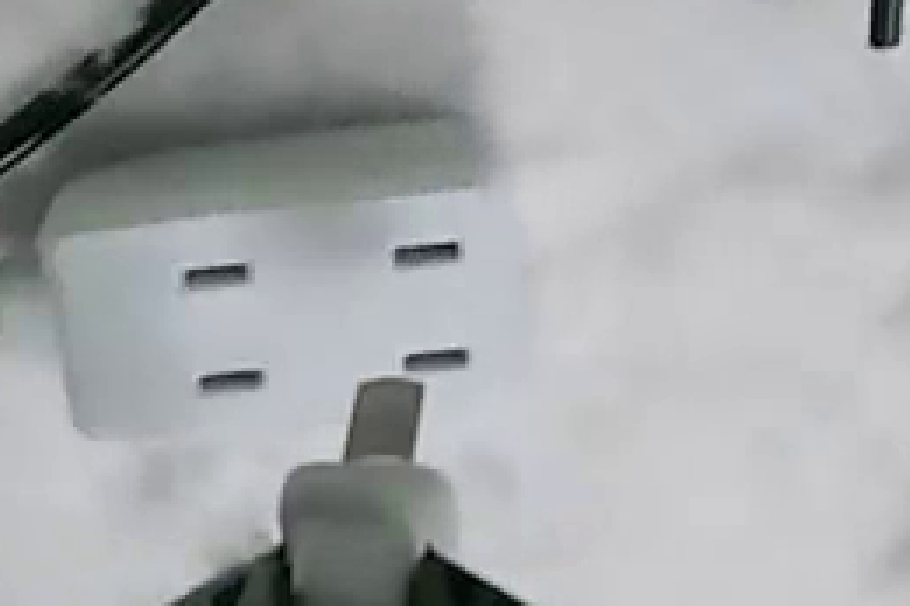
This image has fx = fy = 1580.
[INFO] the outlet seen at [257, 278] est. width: 32 mm.
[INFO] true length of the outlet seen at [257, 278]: 53 mm.
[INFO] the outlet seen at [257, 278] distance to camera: 177 mm.
